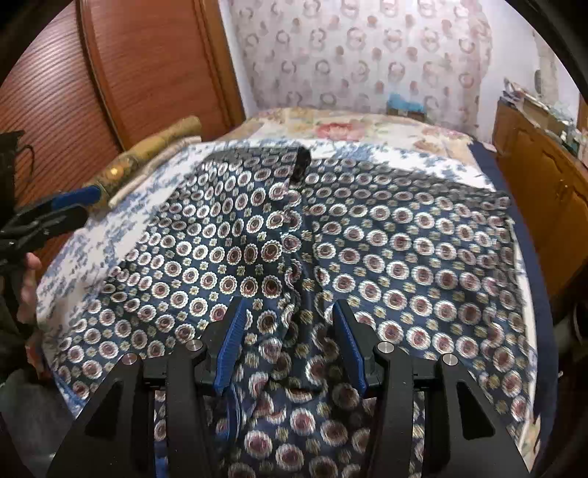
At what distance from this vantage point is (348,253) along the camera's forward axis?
16.7 centimetres

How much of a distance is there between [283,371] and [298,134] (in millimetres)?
1111

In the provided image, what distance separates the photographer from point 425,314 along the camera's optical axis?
0.124 meters

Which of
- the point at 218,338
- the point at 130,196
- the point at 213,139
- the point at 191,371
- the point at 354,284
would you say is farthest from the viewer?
the point at 213,139

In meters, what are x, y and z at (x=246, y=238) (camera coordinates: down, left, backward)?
(-0.005, 0.034, -0.185)

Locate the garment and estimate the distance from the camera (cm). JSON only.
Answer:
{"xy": [404, 257], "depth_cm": 15.2}

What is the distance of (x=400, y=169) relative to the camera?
21.4cm

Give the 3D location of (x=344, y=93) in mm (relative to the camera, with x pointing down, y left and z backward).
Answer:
(-1291, -480, -1594)

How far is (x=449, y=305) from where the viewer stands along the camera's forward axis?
0.121 metres

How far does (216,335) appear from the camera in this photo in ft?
0.281

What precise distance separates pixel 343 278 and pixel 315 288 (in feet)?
0.071

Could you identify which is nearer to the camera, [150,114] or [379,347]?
[379,347]

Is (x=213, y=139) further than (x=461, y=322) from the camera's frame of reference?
Yes

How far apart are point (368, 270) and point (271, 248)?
0.240 ft

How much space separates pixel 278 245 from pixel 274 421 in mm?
121

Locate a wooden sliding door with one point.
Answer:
(129,74)

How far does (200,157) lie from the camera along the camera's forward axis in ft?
1.187

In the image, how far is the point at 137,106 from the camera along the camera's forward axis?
677 mm

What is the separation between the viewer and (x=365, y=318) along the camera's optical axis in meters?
0.132
